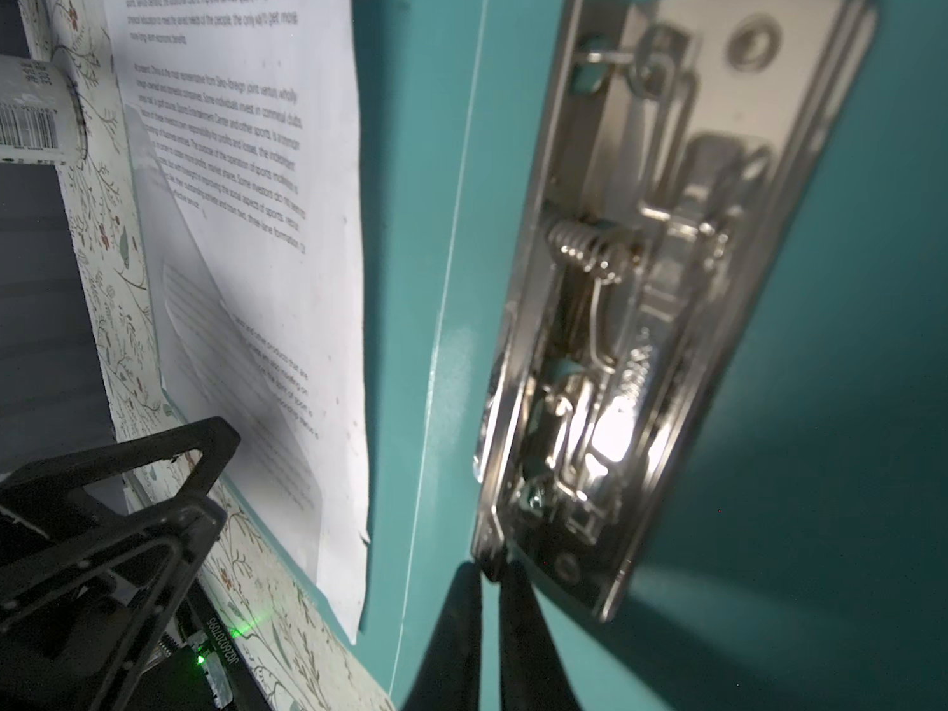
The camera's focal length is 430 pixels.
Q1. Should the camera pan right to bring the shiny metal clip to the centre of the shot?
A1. yes

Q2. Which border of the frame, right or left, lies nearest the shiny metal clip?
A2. right

